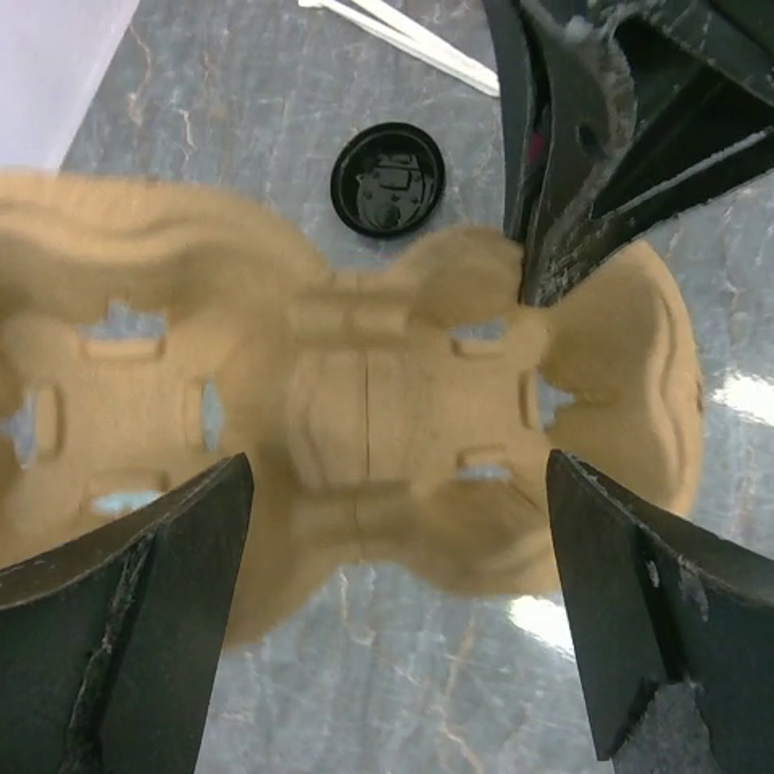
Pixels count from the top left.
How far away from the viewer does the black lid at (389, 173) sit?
19.2 in
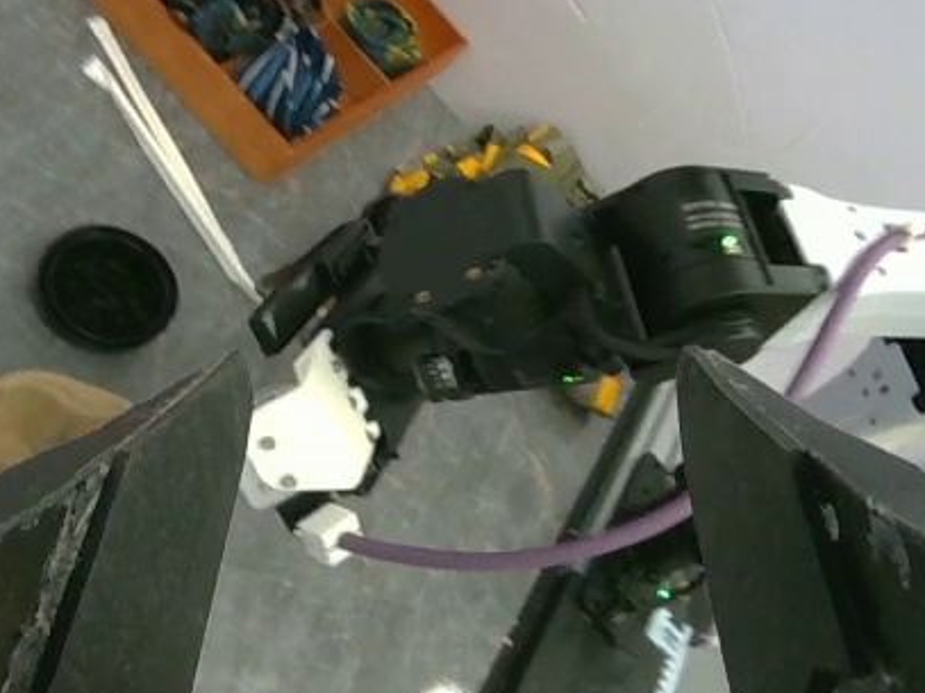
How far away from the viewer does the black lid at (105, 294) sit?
23.2 in
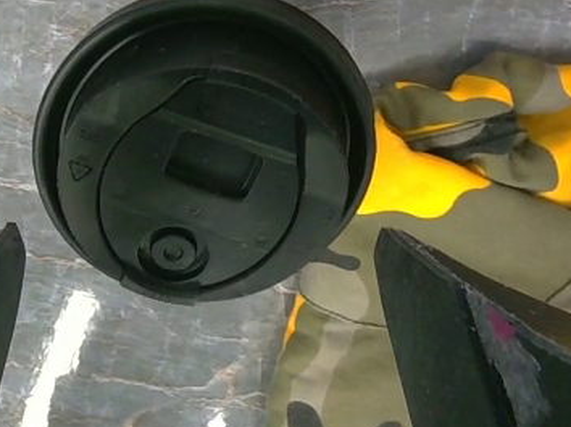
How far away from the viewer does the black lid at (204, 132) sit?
5.7 in
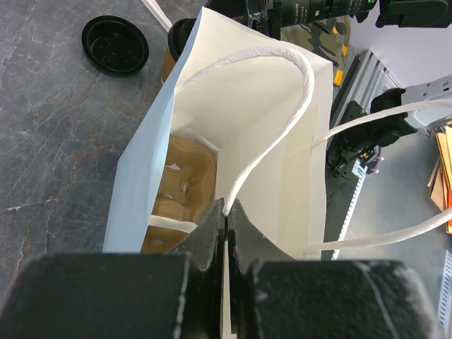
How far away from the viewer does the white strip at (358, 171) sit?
24.4 in
